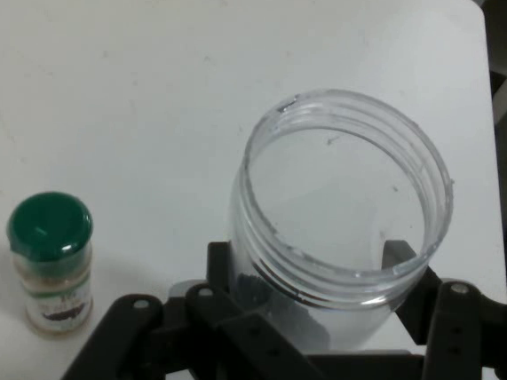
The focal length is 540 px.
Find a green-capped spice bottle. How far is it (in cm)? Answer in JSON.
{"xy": [51, 264], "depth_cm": 24.4}
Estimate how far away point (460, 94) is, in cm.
50.4
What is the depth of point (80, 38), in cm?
46.1
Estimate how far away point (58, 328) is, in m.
0.308
